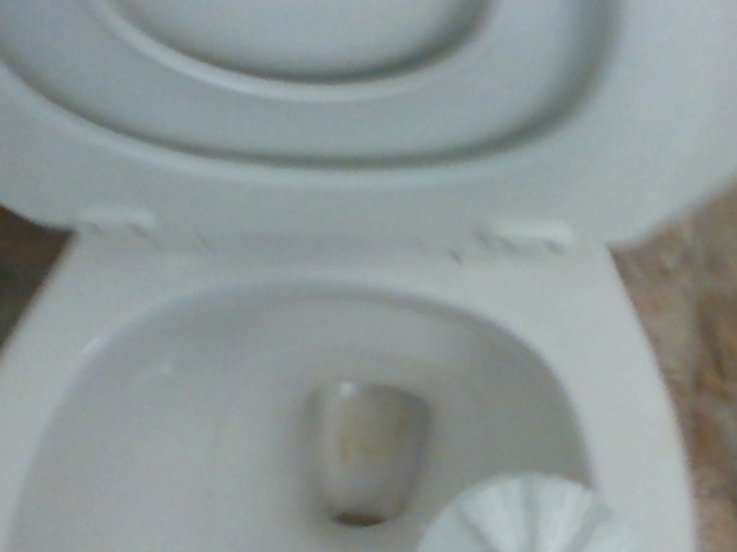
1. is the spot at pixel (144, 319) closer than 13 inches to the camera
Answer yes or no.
no
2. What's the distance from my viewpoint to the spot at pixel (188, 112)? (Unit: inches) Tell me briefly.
Somewhere near 20.9 inches.
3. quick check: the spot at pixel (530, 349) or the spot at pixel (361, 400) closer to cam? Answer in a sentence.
That would be the spot at pixel (530, 349).
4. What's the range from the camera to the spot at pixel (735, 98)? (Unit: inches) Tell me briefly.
Maybe 18.9 inches.
